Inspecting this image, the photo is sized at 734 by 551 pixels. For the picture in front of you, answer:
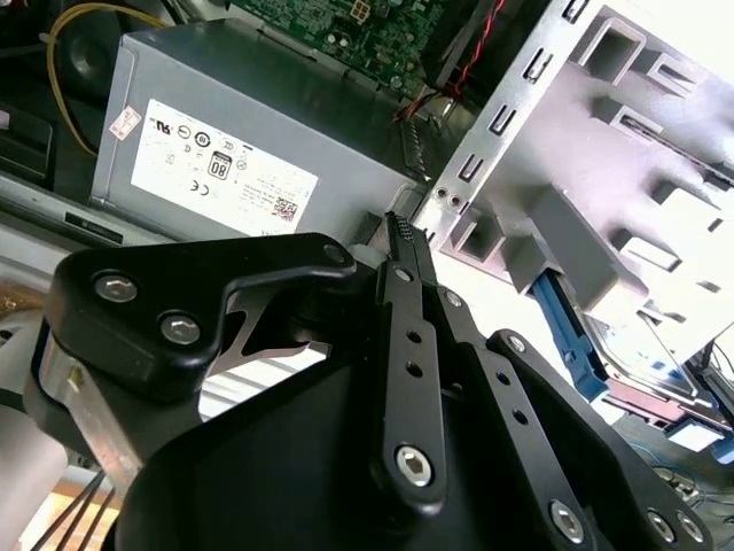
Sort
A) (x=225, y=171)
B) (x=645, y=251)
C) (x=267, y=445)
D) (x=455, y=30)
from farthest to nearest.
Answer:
(x=645, y=251) → (x=455, y=30) → (x=225, y=171) → (x=267, y=445)

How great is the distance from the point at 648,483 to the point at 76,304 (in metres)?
0.106

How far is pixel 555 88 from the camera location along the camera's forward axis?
32.1 cm

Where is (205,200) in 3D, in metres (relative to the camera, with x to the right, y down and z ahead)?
(-0.075, -0.033, 0.212)

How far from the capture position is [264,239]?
4.33 inches

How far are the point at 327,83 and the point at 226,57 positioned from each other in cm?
8.0

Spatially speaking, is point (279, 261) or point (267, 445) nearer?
point (267, 445)

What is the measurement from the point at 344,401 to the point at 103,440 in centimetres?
4.0

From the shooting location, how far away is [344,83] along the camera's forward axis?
1.011 ft

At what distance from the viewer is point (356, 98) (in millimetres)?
283

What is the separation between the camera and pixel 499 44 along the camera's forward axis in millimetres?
172

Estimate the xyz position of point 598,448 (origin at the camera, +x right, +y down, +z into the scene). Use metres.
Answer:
(0.047, 0.036, 0.091)

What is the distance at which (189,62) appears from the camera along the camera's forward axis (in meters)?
0.186

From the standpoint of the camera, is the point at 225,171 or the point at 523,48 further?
the point at 225,171

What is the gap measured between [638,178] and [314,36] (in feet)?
0.871

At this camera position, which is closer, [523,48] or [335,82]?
[523,48]

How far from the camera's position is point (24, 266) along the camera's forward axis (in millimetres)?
424

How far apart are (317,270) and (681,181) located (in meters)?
0.362

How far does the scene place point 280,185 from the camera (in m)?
0.207

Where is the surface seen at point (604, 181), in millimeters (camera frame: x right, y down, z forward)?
(188, -71, 354)

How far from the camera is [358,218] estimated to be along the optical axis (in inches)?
8.40

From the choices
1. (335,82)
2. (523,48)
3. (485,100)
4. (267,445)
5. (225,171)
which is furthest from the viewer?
(335,82)

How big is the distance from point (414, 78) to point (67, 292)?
0.937 ft
